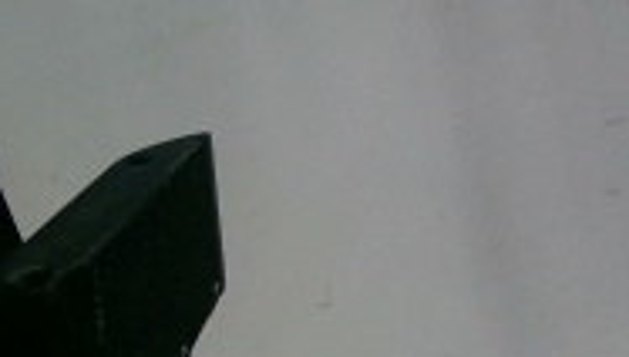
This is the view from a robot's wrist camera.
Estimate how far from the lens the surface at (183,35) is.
260 mm.
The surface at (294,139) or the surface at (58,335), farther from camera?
The surface at (294,139).
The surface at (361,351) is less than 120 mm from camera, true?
No.
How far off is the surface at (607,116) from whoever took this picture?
255 mm.
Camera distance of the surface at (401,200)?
269 mm.
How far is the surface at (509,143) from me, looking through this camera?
261 mm.
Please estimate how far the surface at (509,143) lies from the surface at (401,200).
45 mm.
